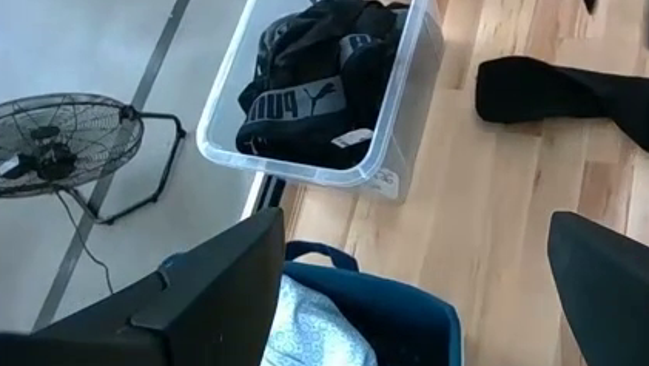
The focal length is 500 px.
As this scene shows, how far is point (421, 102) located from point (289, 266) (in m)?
0.232

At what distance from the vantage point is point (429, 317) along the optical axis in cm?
38.2

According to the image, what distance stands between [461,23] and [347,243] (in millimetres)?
290

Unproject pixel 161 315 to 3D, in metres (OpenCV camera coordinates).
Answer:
(-0.020, 0.017, 0.066)

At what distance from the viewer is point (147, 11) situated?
7.272 ft

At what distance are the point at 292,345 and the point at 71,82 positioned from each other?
7.270 feet

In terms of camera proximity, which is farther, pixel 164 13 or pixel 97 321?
pixel 164 13

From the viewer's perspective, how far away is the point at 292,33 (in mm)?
433

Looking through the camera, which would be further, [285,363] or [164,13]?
[164,13]

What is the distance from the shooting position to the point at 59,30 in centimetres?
243.8

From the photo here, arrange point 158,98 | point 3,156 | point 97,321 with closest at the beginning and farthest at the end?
point 97,321
point 3,156
point 158,98

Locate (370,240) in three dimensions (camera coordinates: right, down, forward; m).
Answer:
(0.051, 0.061, 0.537)

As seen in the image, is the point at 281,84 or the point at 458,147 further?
the point at 458,147

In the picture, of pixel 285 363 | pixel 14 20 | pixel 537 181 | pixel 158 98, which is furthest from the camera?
pixel 14 20

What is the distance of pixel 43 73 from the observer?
236.9 cm

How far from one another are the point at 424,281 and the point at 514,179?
13.7 cm

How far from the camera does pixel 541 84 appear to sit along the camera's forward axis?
1.606ft

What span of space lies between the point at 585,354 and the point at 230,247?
68 mm

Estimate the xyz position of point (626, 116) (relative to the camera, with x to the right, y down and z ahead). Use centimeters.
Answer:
(28.8, -6.3, 44.5)

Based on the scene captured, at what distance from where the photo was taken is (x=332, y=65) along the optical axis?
42.9 centimetres

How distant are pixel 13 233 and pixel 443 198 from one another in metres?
2.052

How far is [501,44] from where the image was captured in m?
0.544

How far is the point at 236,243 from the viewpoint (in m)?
0.090
